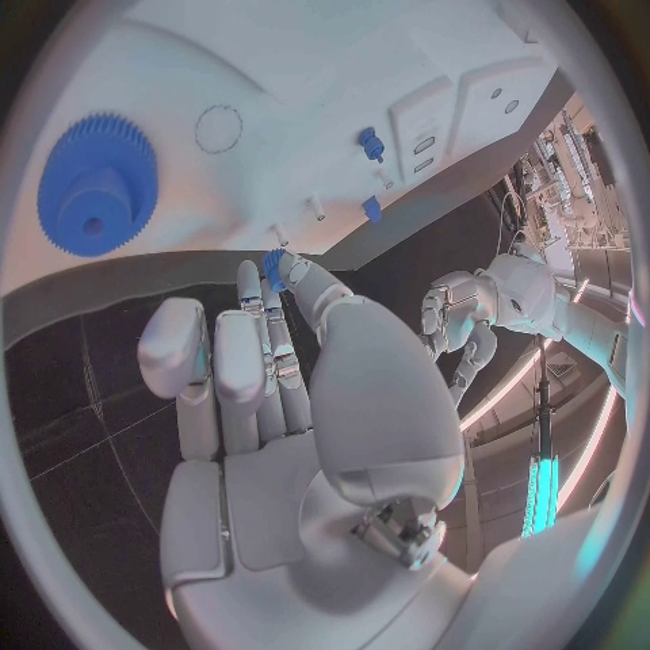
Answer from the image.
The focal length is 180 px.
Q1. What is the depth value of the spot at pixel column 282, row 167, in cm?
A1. 10.4

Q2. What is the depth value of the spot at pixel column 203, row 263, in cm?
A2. 15.3

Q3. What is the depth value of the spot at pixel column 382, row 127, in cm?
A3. 10.0

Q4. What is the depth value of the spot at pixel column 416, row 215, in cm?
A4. 36.6

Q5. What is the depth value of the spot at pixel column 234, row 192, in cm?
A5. 10.2

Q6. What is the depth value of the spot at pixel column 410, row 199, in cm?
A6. 26.0

